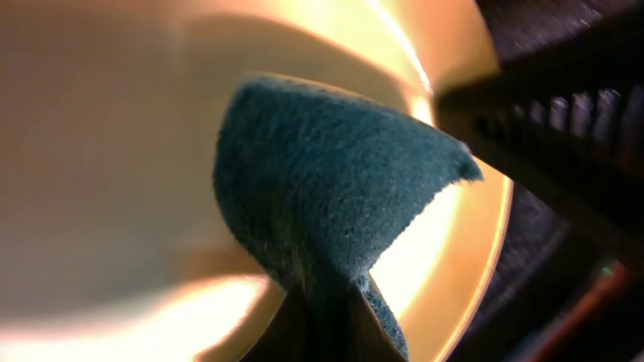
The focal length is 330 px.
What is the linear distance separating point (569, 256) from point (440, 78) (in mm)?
128

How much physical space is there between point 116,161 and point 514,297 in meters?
0.179

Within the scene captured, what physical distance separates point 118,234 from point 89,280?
15 millimetres

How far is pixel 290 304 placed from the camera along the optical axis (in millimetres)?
75

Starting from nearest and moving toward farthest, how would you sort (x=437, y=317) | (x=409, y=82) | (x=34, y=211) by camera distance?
(x=34, y=211) → (x=409, y=82) → (x=437, y=317)

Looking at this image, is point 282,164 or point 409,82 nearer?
point 282,164

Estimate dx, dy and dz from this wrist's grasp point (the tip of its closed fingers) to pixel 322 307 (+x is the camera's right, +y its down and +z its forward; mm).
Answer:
(1, -3, -15)

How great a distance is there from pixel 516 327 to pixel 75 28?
0.689 ft

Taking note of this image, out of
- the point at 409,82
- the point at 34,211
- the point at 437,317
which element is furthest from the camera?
the point at 437,317

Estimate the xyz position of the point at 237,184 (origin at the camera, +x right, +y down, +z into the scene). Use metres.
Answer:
(-0.023, 0.001, 0.087)

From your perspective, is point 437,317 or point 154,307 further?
point 437,317

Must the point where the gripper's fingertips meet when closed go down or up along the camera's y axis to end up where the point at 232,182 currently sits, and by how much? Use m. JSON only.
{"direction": "up", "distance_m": 0.034}

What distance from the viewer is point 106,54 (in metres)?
0.077

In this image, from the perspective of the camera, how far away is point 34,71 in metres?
0.073

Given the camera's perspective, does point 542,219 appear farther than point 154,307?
Yes

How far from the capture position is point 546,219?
157mm

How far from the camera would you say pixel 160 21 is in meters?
0.079

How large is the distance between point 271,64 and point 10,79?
0.059 m

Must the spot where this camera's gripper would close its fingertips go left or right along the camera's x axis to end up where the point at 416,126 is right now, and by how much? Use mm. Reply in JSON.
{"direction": "right", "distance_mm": 25}

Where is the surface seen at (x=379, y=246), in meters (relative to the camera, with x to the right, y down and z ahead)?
(0.014, 0.017, 0.085)

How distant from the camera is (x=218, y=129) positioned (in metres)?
0.089

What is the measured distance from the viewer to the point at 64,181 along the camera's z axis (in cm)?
8.1

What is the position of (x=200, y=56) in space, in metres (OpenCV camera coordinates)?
(-0.031, -0.032, 0.083)

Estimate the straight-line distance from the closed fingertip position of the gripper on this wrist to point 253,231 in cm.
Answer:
2.8

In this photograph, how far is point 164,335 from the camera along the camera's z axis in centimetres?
10.3

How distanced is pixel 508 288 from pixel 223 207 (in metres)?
0.144

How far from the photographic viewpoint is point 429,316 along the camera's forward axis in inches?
5.45
